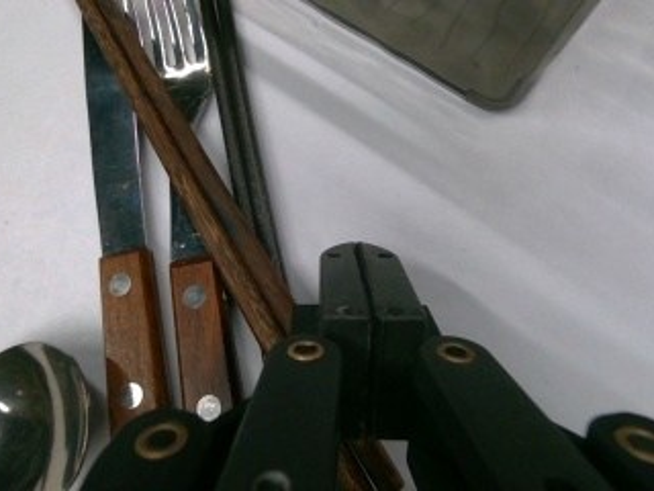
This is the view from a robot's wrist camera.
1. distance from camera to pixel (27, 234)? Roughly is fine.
0.12 m
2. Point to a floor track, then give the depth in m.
can't see any floor track
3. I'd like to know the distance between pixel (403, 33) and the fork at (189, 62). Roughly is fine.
0.07 m
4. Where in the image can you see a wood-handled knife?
(117, 205)
